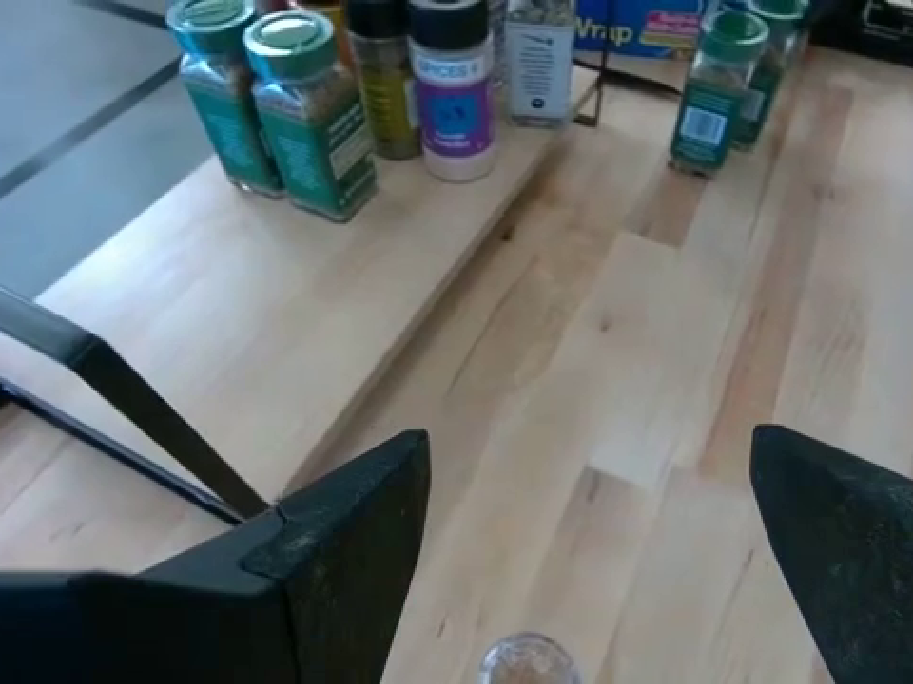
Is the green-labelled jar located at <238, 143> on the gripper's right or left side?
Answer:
Looks like left.
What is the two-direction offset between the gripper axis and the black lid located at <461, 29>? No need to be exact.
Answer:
The in-plane displacement from the gripper axis to the black lid located at <461, 29> amounts to 5 centimetres to the left and 10 centimetres up.
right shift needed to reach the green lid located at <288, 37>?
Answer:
no
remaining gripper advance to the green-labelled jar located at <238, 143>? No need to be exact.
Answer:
About 28 centimetres.
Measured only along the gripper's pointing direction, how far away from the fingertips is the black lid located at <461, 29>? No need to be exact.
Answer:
Close to 27 centimetres.
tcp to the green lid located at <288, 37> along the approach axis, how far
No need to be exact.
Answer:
About 24 centimetres along the axis.
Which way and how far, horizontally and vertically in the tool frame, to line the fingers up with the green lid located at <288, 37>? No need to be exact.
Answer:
The gripper should go 13 centimetres to the left and 10 centimetres up.
